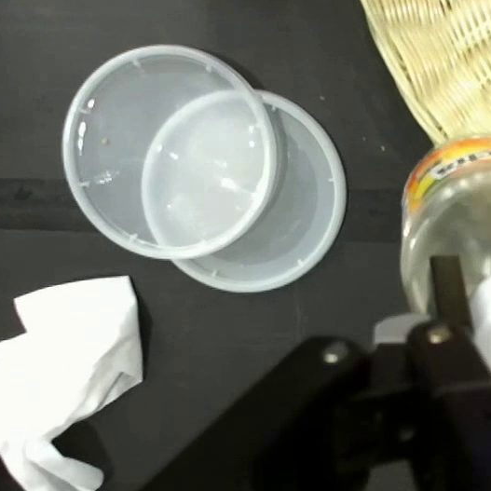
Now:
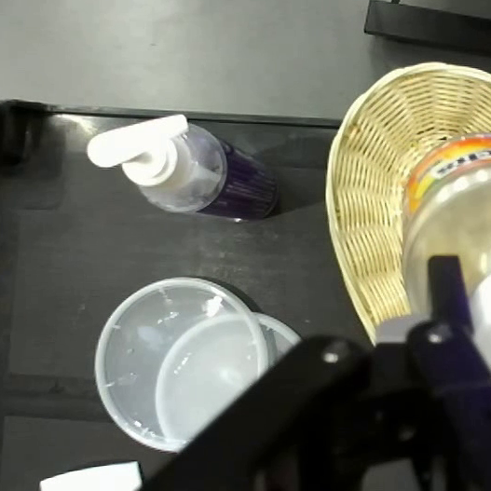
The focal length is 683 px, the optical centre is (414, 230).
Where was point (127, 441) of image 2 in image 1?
[114, 251]
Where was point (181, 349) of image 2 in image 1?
[167, 138]
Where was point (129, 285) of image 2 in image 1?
[93, 57]
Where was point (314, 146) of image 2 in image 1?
out of view
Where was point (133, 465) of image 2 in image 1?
[124, 279]
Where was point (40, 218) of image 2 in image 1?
out of view
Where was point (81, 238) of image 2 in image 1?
[27, 0]
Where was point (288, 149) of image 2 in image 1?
out of view
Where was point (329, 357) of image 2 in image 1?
on the gripper
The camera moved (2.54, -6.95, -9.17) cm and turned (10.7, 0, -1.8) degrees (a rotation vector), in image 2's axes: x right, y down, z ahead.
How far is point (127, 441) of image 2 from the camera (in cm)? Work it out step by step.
In image 1: (114, 251)
Lens distortion: small
With the camera's turn undone = (114, 251) rotated by (-10.7, 0, 1.8) degrees = (105, 371)
Shift in y = 371 - 441 = -70 px
Pixels from centre = 371 - 230 = 141 px
Depth = (focal length * move down - pixels from centre * move ahead) / shift = (683 * (-6.95) - 141 * (-9.17)) / (-70) = (-4746.85 - (-1292.97)) / (-70) = -3453.88 / (-70) = 49.3 cm
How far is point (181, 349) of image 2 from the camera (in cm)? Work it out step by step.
In image 1: (167, 138)
Lens distortion: small
With the camera's turn undone = (167, 138) rotated by (-10.7, 0, 1.8) degrees = (170, 258)
Shift in y = 258 - 349 = -91 px
Pixels from centre = 258 - 230 = 28 px
Depth = (focal length * move down - pixels from centre * move ahead) / shift = (683 * (-6.95) - 28 * (-9.17)) / (-91) = (-4746.85 - (-256.76)) / (-91) = -4490.09 / (-91) = 49.3 cm
